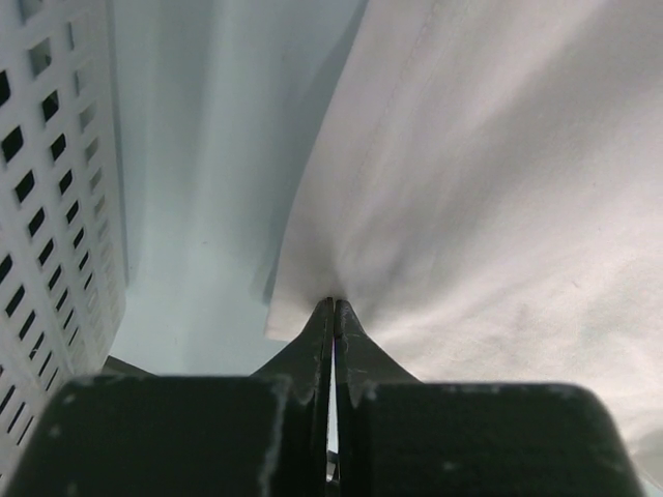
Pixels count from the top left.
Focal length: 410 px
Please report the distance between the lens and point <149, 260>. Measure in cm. Approx. 16.8 cm
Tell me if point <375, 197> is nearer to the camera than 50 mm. Nope
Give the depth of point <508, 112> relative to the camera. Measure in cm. Approx. 8.9 cm
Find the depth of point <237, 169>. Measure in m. Approx. 0.123 m
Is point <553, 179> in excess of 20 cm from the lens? Nope
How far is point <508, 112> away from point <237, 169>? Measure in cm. Approx. 7.6 cm
